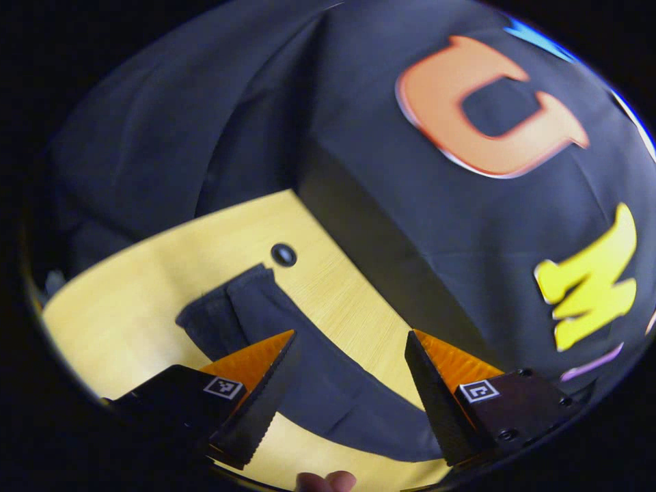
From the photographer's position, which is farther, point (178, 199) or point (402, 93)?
point (178, 199)

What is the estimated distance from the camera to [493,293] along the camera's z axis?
35.2 centimetres

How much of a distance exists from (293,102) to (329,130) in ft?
0.491

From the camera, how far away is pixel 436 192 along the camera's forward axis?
0.342 metres

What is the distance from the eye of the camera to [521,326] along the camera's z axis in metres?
0.329

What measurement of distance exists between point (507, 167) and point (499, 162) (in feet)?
0.058

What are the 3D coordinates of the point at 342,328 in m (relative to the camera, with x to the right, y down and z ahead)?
(0.023, 0.182, 0.398)

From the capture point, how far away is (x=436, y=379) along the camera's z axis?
74 mm

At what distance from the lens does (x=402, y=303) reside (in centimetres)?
49.5

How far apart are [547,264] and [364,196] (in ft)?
1.372

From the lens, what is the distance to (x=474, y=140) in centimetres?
26.9

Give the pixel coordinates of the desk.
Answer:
(129, 301)

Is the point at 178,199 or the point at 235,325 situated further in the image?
the point at 178,199

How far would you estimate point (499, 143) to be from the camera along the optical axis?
0.808 ft

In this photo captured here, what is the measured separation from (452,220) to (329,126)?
320mm

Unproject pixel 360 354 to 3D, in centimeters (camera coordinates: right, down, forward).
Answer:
(5.7, 24.6, 38.2)

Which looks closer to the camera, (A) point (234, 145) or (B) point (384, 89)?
(B) point (384, 89)

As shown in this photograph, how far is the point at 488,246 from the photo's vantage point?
327mm

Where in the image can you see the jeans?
(327, 390)
